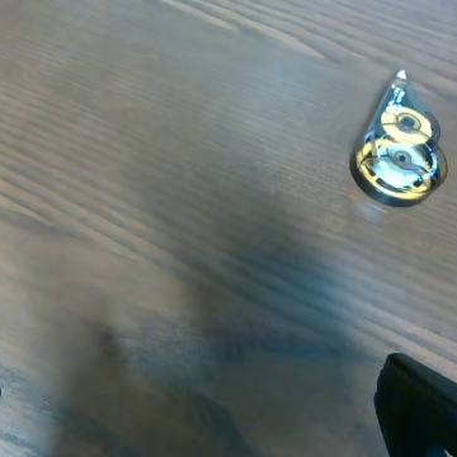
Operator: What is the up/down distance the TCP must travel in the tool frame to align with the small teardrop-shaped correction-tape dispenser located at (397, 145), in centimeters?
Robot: 1.5 cm up.
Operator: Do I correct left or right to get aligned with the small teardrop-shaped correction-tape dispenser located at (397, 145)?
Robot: It's right for the small teardrop-shaped correction-tape dispenser located at (397, 145).
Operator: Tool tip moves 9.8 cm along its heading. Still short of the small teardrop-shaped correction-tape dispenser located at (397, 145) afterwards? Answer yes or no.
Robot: yes
